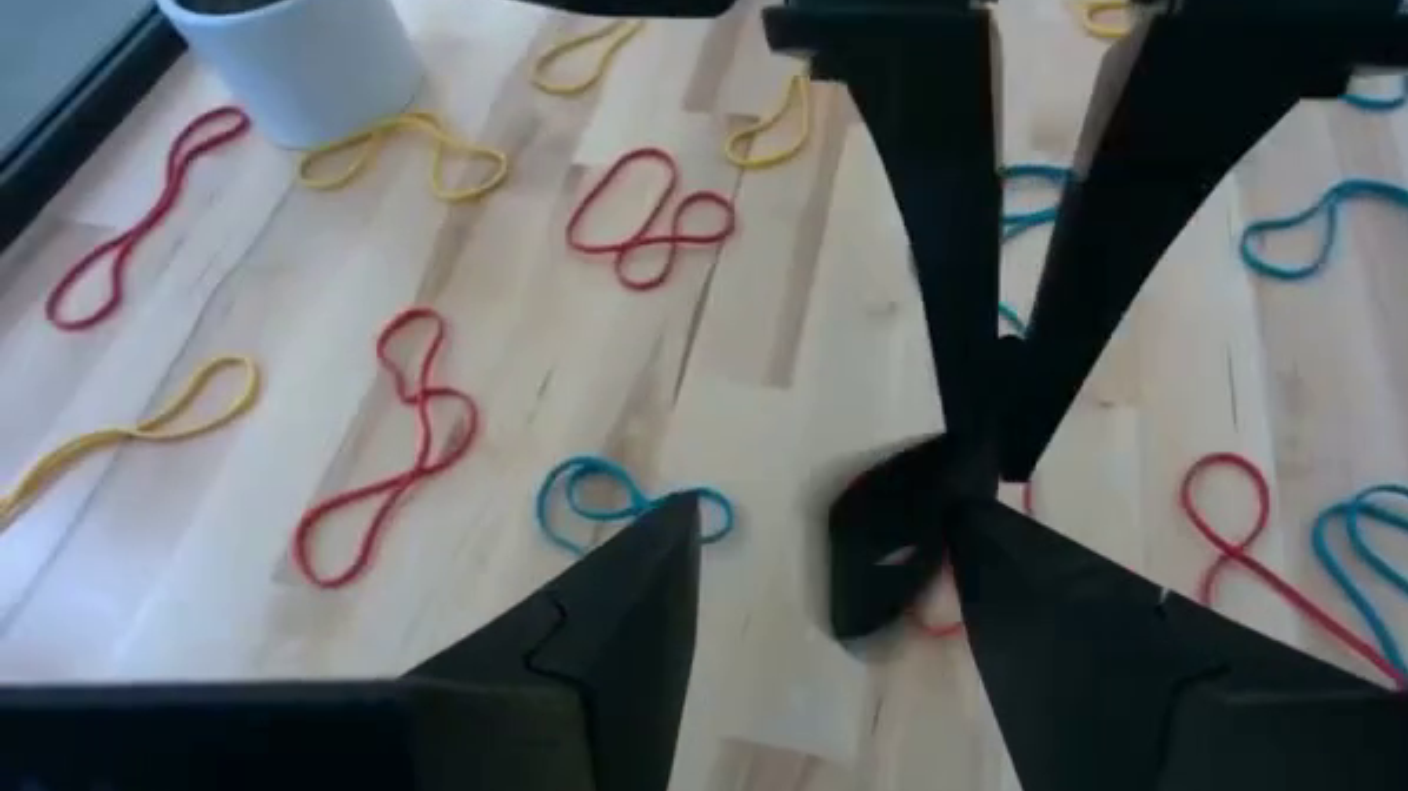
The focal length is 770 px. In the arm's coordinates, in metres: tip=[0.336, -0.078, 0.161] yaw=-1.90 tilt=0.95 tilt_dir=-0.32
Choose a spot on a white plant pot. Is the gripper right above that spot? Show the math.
White plant pot: pixel (311, 55)
Where the gripper would land: (801, 734)
Gap right in the picture ≈ -0.227 m
Gap up in the picture ≈ 0.293 m
Picture right, in the arm's axes = (cos(yaw), sin(yaw)) = (cos(-1.90), sin(-1.90)) = (-0.323, -0.946)
Picture up, in the arm's axes = (-sin(yaw), cos(yaw)) = (0.946, -0.323)
Move = gap right × picture right + gap up × picture up = -0.227 × (-0.323, -0.946) + 0.293 × (0.946, -0.323) = (0.350, 0.120) m
Target = tip + move = (0.336, -0.078) + (0.350, 0.120) = (0.686, 0.042) m
Length of the move = √(0.350² + 0.120²) = 0.370 m
Lined up (within 0.02 m)? 0.370 ≥ 0.02, so no
